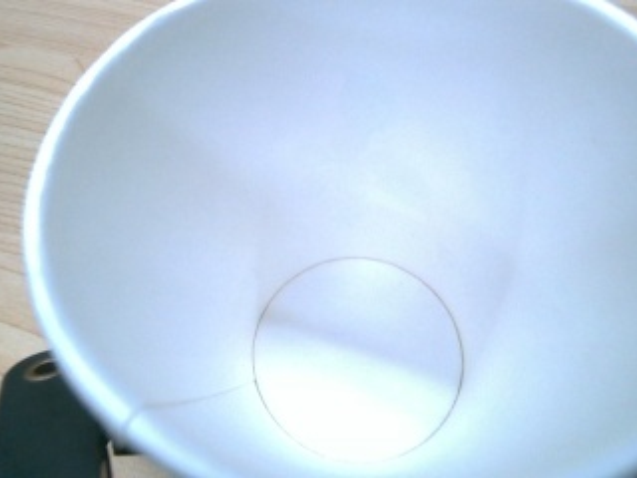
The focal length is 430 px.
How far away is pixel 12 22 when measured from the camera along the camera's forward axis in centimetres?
21.6

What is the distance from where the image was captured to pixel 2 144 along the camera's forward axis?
0.166 meters

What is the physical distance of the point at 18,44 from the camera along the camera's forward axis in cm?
20.5

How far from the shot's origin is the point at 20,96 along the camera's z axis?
0.183m

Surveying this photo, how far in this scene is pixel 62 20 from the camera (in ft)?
0.703

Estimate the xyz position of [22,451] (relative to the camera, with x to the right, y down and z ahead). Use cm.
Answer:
(-3.8, 2.7, 5.4)

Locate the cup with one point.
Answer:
[387, 230]

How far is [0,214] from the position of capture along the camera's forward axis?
147 mm

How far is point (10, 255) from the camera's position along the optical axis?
13.7 cm

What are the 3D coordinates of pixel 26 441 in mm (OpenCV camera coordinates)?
(-39, 27, 56)

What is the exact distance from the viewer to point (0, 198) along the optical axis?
151 mm
